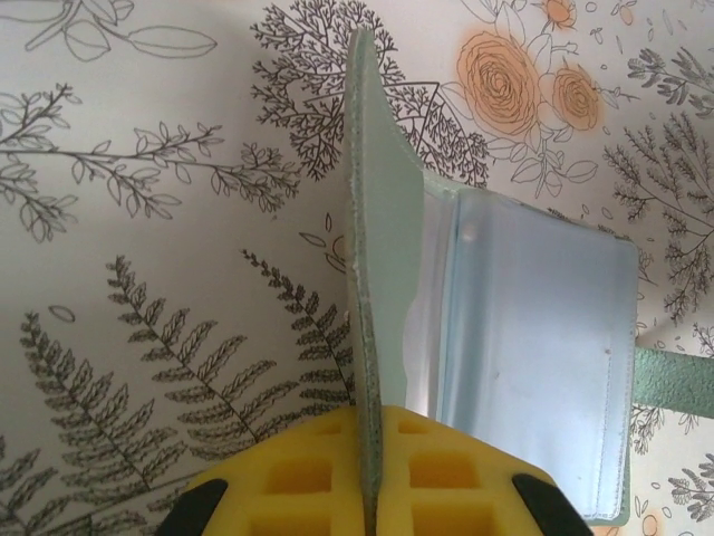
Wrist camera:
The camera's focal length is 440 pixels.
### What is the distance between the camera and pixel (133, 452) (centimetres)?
~9.4cm

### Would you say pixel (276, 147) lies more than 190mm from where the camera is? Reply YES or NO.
NO

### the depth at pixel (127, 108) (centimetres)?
~10.2cm

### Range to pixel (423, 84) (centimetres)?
~14.2cm

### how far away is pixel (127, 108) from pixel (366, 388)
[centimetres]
~8.5cm

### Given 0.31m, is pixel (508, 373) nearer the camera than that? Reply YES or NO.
YES

